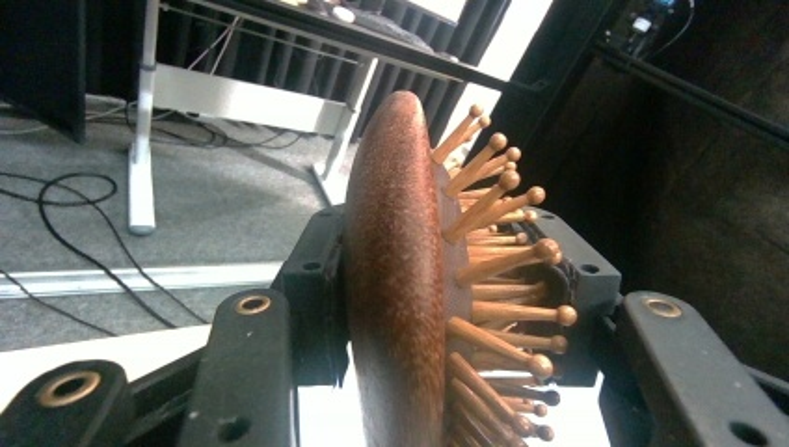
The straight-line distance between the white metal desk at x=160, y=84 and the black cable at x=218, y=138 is 0.484 m.
